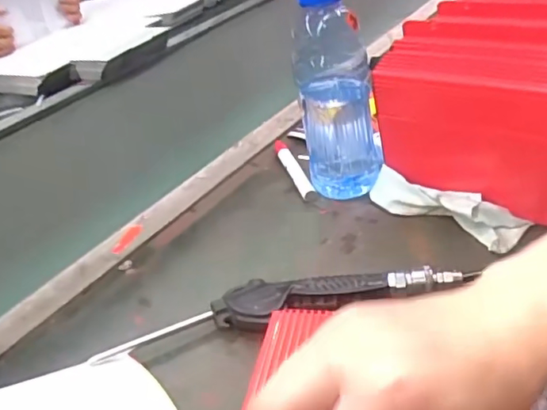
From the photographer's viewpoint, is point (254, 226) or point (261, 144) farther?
point (261, 144)

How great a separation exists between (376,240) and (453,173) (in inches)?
3.71

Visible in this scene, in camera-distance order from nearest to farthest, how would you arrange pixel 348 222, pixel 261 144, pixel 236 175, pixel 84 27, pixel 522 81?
pixel 522 81 → pixel 348 222 → pixel 236 175 → pixel 261 144 → pixel 84 27

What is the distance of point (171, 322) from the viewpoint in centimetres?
44.6

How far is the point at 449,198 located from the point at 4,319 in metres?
0.395

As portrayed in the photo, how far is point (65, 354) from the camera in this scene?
17.31 inches

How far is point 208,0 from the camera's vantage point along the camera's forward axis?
49.09 inches

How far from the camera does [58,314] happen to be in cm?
47.4

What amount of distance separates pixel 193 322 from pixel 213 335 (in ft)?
0.059

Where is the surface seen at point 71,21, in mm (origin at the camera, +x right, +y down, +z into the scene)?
(-413, -375, 1155)

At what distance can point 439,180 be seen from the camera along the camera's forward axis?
0.531 metres

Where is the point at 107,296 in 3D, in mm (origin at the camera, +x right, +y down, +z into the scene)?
(-144, 80, 491)

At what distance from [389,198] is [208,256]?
0.178 m

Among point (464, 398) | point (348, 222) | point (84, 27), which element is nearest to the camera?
point (464, 398)

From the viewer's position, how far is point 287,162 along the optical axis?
0.625 meters

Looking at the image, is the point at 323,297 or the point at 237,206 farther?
the point at 237,206

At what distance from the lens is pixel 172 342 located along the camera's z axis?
0.431m

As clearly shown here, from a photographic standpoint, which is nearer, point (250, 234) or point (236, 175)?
point (250, 234)

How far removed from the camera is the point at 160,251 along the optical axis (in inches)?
20.82

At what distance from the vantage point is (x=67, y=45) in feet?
3.376

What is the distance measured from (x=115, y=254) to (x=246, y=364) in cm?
18.8

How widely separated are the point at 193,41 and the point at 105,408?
0.804 metres

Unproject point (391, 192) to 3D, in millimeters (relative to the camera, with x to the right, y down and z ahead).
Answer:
(111, -12, 533)
